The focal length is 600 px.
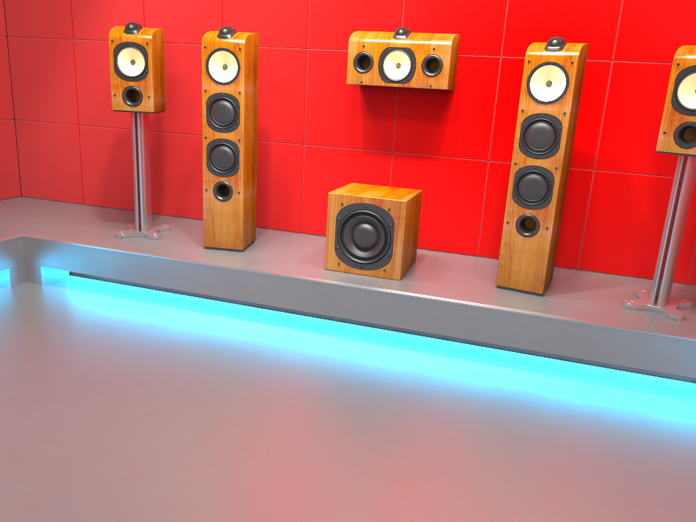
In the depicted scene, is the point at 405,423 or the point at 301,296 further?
the point at 301,296

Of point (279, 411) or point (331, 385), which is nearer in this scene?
point (279, 411)

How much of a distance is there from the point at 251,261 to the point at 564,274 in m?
1.51

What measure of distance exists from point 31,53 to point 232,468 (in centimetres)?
318

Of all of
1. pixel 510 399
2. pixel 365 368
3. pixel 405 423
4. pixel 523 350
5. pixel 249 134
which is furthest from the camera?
pixel 249 134

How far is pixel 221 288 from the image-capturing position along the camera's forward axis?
2.77m

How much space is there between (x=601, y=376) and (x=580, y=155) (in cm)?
108

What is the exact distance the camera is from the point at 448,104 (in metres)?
3.03

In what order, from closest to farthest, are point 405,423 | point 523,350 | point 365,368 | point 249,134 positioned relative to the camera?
1. point 405,423
2. point 365,368
3. point 523,350
4. point 249,134

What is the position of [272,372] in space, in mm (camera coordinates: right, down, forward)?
(-287, 425, 2305)

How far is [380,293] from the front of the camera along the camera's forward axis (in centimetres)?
254

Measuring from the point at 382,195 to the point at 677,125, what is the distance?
46.7 inches

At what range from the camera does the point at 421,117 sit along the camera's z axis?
122 inches

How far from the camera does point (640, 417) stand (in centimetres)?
213

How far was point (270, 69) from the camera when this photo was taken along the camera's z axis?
10.7 ft

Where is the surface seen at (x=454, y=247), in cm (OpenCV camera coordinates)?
(56, -7, 320)

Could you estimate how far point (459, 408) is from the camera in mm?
2116

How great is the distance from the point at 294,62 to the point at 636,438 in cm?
240

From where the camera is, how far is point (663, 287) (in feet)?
8.04

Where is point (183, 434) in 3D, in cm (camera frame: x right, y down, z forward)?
(-51, 54, 186)

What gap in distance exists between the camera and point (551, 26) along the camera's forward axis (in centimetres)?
280

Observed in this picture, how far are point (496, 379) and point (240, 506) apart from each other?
118 centimetres

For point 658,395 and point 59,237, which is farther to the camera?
point 59,237
